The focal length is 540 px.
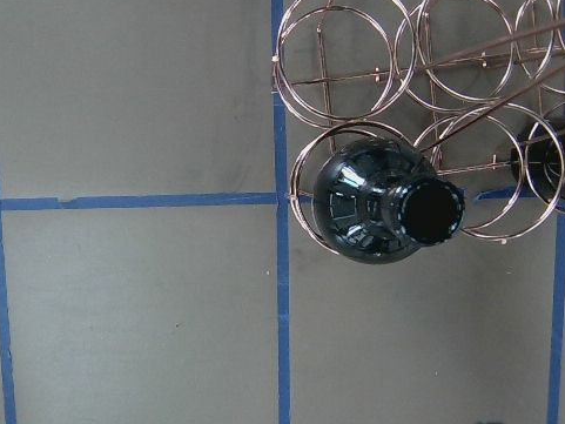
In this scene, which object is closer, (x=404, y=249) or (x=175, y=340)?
(x=404, y=249)

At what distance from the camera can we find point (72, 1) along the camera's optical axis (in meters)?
0.445

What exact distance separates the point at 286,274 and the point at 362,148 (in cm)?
19.1

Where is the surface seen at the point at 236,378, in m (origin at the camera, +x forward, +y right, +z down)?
(0.472, -0.040, 0.147)

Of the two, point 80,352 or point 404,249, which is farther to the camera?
point 80,352

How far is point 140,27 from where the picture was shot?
1.469 ft

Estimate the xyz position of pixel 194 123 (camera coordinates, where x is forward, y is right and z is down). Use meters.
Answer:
(0.455, -0.074, -0.073)

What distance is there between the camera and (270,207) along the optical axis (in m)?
0.462

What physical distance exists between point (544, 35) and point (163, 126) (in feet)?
1.056

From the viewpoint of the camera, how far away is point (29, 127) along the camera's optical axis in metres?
0.452

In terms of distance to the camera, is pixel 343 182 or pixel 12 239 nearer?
pixel 343 182

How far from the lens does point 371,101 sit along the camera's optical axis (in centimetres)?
45.6

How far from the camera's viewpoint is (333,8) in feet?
1.403

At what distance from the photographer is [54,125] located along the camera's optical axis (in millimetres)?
452

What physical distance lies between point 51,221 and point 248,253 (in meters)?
0.171

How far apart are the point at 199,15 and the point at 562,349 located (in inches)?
16.58

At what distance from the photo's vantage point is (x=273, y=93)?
454 millimetres

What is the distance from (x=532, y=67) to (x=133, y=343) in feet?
1.345

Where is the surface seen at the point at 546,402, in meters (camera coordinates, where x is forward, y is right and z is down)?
(0.480, 0.234, 0.169)

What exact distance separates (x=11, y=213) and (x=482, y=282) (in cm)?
40.8

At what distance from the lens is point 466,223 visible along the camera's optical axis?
0.464 metres
